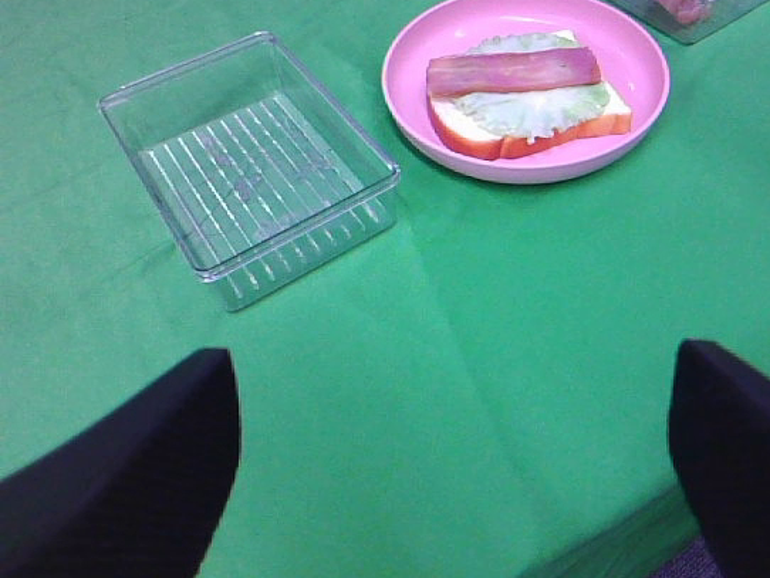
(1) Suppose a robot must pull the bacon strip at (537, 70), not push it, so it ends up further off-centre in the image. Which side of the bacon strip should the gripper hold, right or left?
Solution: right
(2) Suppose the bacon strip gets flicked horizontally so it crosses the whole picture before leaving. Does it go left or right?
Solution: left
